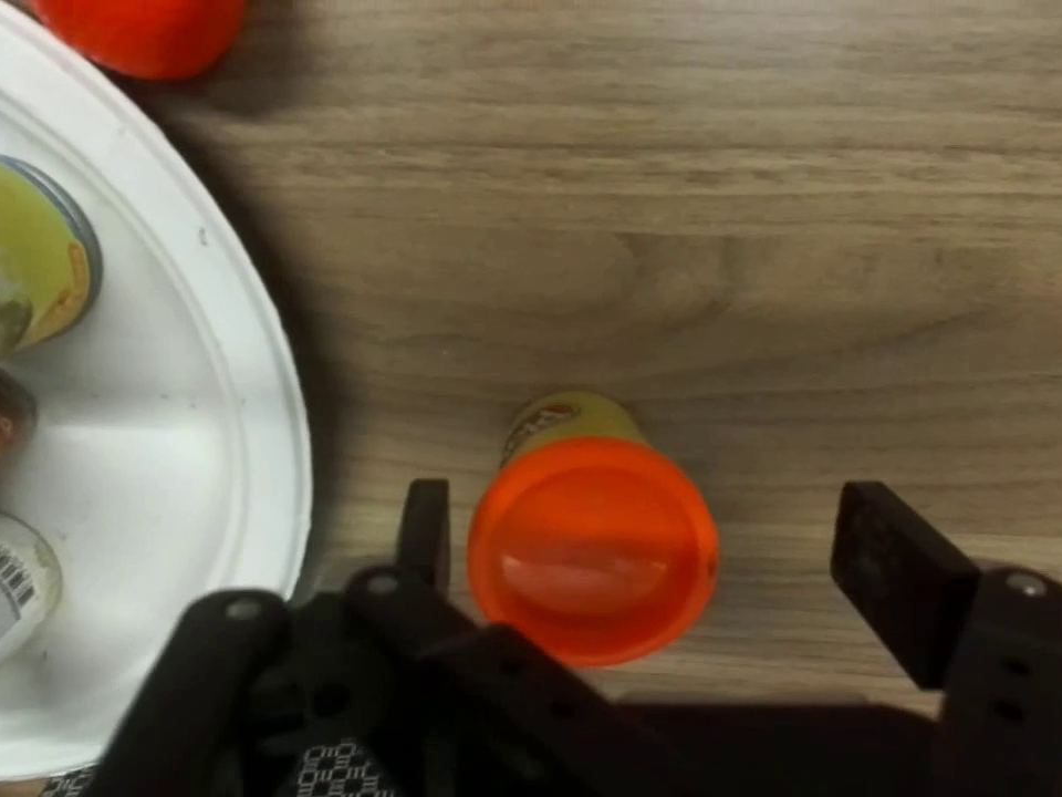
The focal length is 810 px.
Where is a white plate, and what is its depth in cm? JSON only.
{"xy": [159, 474], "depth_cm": 21.8}
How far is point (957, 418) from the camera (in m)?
0.210
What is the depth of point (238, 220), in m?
0.197
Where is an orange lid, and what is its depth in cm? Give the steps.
Location: (592, 546)
Edge pixels: (489, 487), (701, 609)
Size in pixels = √((701 − 489)² + (609 − 487)²) = 245 px
Physical size ≈ 4.8 cm
Depth = focal length × physical size ÷ size in pixels = 810 × 4.8 ÷ 245 = 15.9 cm
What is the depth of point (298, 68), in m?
0.185
